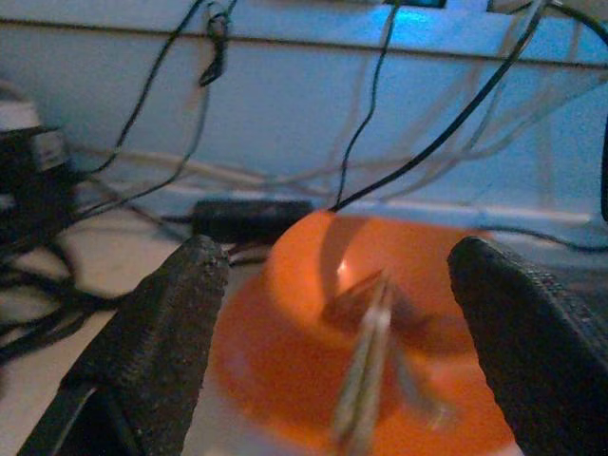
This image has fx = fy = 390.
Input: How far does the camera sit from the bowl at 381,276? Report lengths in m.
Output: Roughly 0.321m.
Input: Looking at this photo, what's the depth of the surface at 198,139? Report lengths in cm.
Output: The surface at 198,139 sits about 42.2cm away.
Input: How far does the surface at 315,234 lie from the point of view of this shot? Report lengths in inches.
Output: 13.0in or so.
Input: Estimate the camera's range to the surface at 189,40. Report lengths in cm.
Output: About 37.1cm from the camera.
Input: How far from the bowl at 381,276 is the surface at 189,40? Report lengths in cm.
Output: Around 29.1cm, point to point.
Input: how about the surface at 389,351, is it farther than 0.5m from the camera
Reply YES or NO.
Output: NO
